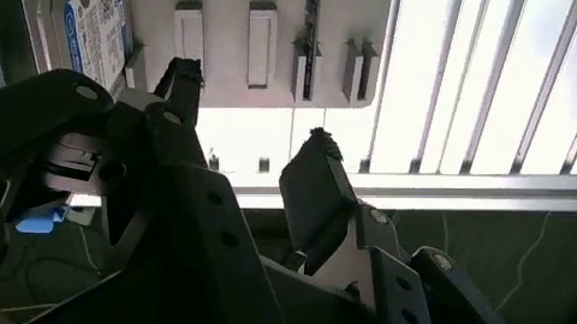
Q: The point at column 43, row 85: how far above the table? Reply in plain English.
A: It's 0.228 meters up.
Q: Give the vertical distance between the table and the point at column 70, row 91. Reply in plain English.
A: It's 0.226 meters up.
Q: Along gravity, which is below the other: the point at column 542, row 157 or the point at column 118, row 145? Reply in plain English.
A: It's the point at column 542, row 157.
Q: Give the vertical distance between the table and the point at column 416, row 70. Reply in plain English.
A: Its height is 0.000 meters.
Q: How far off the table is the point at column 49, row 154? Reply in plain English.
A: Its height is 0.234 meters.
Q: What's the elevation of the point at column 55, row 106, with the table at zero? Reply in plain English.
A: It's 0.233 meters up.
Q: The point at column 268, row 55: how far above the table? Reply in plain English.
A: Its height is 0.018 meters.
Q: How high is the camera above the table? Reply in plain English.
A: The camera is at 0.317 meters.
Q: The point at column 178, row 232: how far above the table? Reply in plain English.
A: Its height is 0.255 meters.
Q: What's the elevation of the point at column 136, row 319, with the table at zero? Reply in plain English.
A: It's 0.272 meters up.
